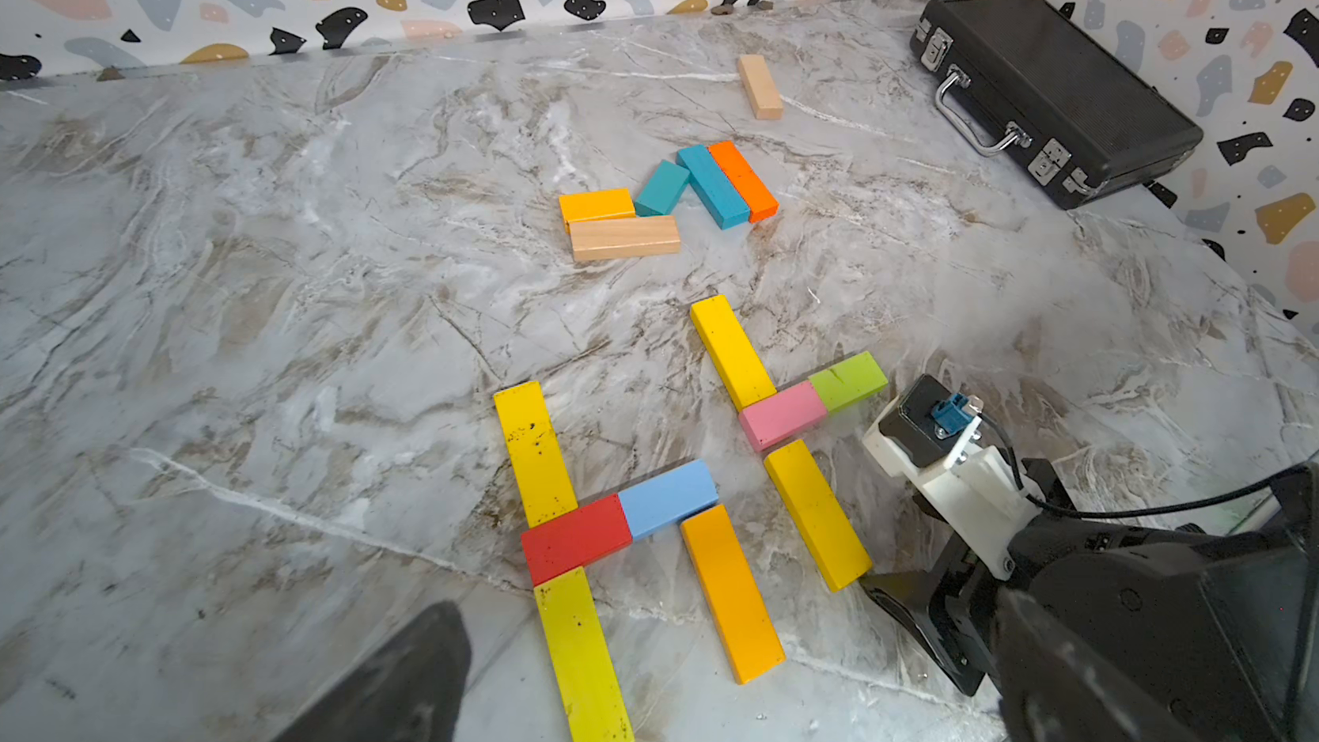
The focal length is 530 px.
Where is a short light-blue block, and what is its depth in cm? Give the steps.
Location: (676, 494)
Edges: (625, 516), (711, 479)
Size in pixels = √((711 − 625)² + (516 − 479)²) = 94 px
True size ≈ 5.8 cm
Distance = focal length × true size ÷ size in pixels = 530 × 5.8 ÷ 94 = 32.7 cm
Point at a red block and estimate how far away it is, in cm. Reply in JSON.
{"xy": [587, 533], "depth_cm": 32.1}
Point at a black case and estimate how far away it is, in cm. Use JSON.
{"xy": [1109, 134], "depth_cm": 56.5}
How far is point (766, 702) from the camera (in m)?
0.306
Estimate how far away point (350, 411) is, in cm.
34.7
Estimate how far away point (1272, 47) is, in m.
0.563
